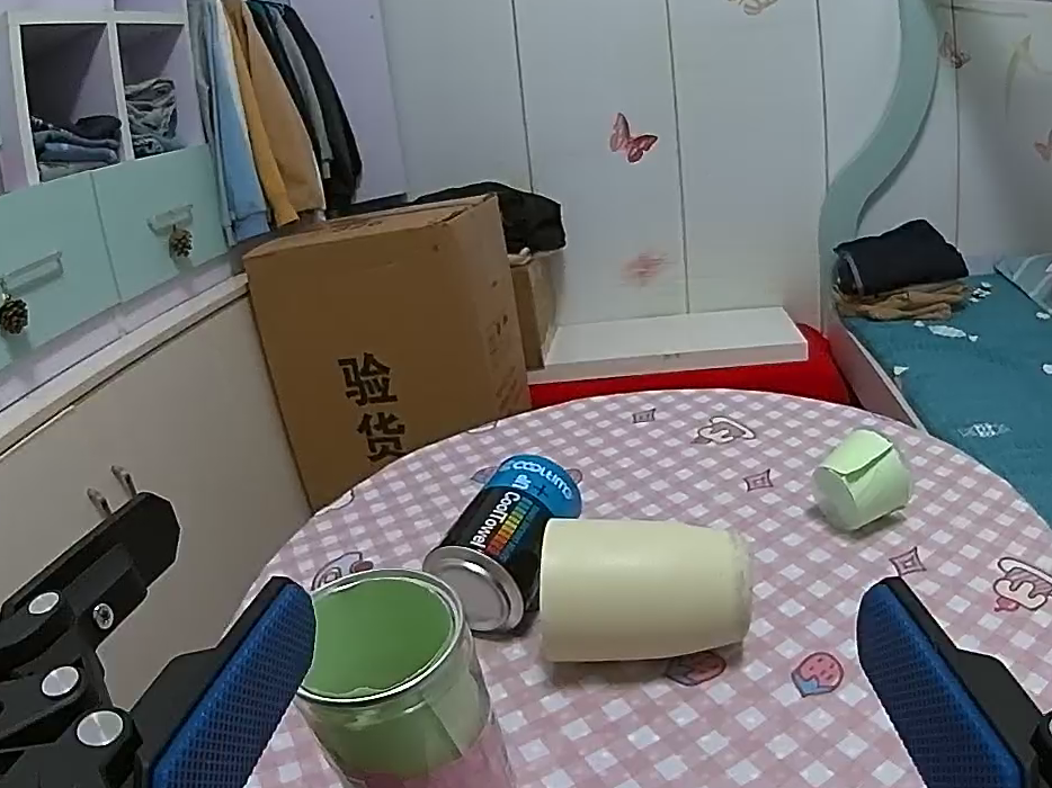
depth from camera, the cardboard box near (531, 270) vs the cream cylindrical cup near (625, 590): farther
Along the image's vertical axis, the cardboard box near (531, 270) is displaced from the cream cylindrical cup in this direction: up.
